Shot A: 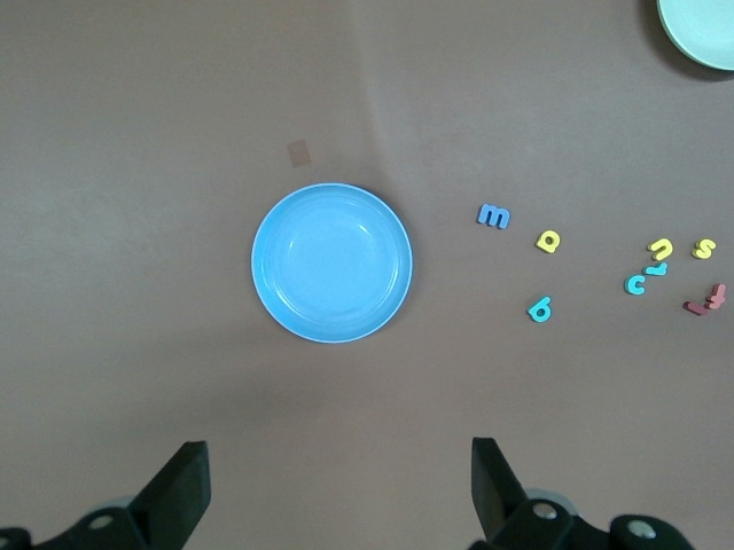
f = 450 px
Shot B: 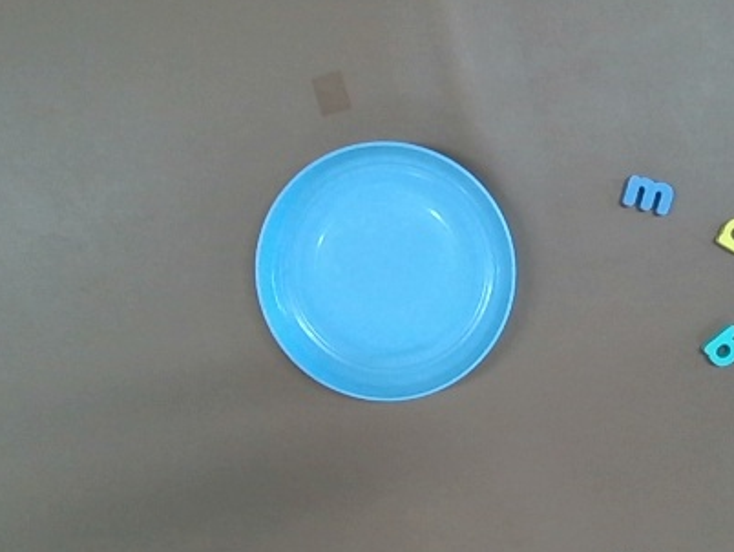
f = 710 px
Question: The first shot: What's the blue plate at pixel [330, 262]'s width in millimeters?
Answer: 198 mm

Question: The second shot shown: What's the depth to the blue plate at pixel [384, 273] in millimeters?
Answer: 558 mm

